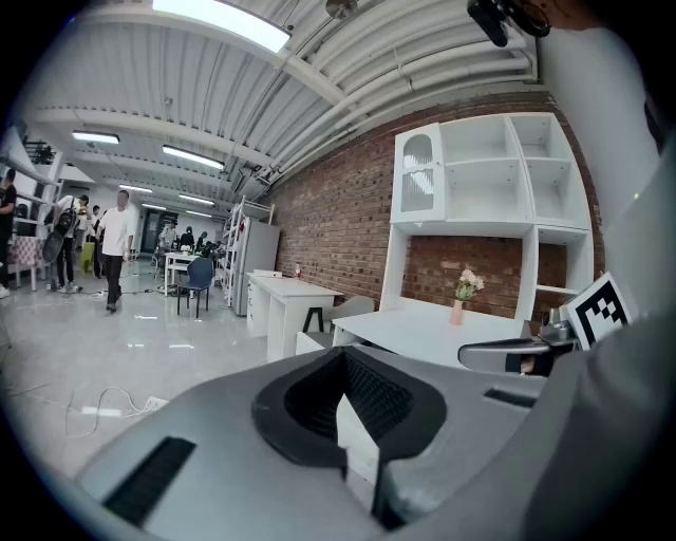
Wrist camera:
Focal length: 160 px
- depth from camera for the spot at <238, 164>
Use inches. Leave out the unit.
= 108.2
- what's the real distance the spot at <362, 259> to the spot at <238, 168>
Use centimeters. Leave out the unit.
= 364.0
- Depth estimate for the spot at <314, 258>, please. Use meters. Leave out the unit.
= 1.866
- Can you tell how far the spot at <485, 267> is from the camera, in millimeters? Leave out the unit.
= 746
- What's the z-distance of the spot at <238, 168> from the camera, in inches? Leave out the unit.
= 114.2
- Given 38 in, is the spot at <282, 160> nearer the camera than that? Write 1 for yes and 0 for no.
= 0
